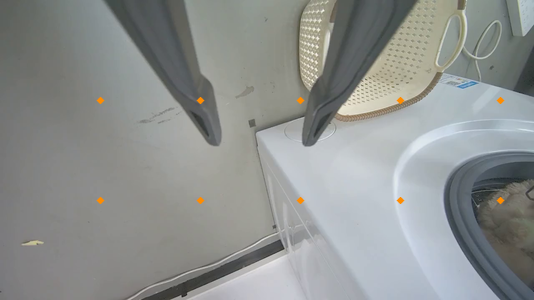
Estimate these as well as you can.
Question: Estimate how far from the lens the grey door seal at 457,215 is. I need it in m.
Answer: 0.269

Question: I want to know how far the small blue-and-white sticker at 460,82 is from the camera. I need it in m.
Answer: 0.538

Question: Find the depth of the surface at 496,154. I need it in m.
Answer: 0.343

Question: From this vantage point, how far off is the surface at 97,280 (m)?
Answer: 0.600

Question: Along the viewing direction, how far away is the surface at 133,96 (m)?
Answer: 0.395

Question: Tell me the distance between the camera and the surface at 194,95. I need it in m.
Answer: 0.080

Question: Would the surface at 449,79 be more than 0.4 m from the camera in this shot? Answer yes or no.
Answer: yes

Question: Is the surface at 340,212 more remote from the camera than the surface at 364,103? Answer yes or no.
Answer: no

